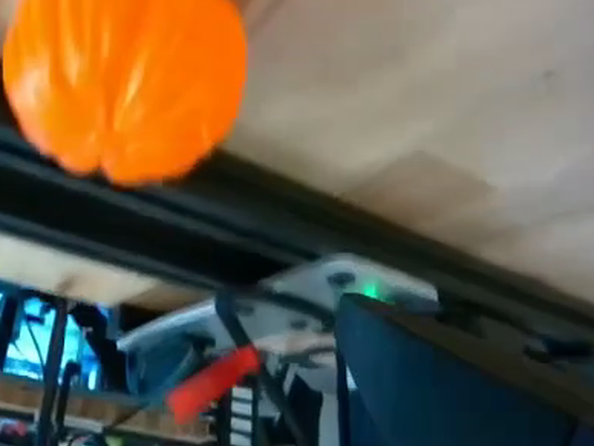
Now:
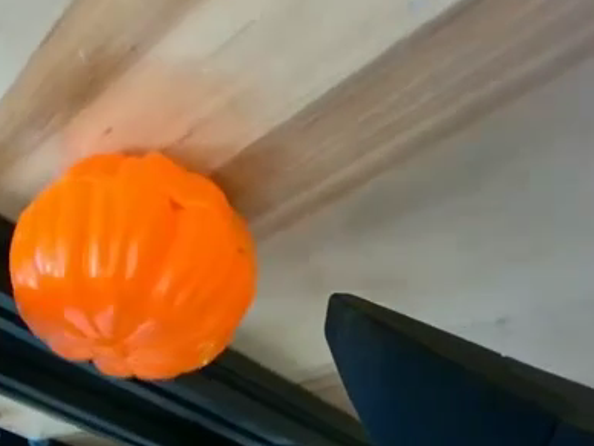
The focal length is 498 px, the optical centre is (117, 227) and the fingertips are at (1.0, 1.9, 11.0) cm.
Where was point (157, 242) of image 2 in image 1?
[128, 20]
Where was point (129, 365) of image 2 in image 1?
[131, 160]
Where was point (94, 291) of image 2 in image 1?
[76, 83]
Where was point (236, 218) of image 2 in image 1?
out of view
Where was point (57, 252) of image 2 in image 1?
[38, 55]
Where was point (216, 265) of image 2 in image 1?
[192, 32]
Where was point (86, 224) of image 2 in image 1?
[57, 19]
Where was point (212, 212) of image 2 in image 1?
out of view
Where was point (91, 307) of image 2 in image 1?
[76, 100]
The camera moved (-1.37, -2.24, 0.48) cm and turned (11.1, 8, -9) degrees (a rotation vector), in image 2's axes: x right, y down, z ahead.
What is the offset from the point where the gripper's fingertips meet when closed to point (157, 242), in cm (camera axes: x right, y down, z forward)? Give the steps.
Same point in image 1: (128, 20)
Lens distortion: small
Corrected for the turn = (128, 20) rotated by (-11.1, -8, 9) degrees = (83, 124)
Parallax in y = 124 - 242 = -118 px
Pixels from centre = 124 - 227 = -103 px
Depth = (focal length * move down - pixels from centre * move ahead) / parallax = (498 * (-2.24) - (-103) * 0.48) / (-118) = (-1115.52 - (-49.44)) / (-118) = -1066.08 / (-118) = 9.0 cm
Right of the camera = (x - centre x) * depth / focal length = (157 - 117) * 9.0 / 498 = 0.7 cm
Down from the camera = (y - centre y) * depth / focal length = (242 - 227) * 9.0 / 498 = 0.3 cm
From the fingertips = (right, down, depth) - fingertips = (0.7, 0.3, 9.0) - (1.0, 1.9, 11.0) = (-0.3, -1.6, -2.0) cm
Would the fingertips close on that exact spot? no
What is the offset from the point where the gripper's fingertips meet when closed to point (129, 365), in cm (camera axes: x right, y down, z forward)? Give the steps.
Same point in image 1: (131, 160)
Lens distortion: small
Corrected for the turn = (131, 160) rotated by (-11.1, -8, 9) degrees = (64, 254)
Parallax in y = 254 - 365 = -111 px
Pixels from centre = 254 - 227 = 27 px
Depth = (focal length * move down - pixels from centre * move ahead) / parallax = (498 * (-2.24) - 27 * 0.48) / (-111) = (-1115.52 - 12.96) / (-111) = -1128.48 / (-111) = 10.2 cm
Right of the camera = (x - centre x) * depth / focal length = (129 - 117) * 10.2 / 498 = 0.2 cm
Down from the camera = (y - centre y) * depth / focal length = (365 - 227) * 10.2 / 498 = 2.8 cm
From the fingertips = (right, down, depth) - fingertips = (0.2, 2.8, 10.2) - (1.0, 1.9, 11.0) = (-0.8, 0.9, -0.8) cm
Would the fingertips close on that exact spot? yes
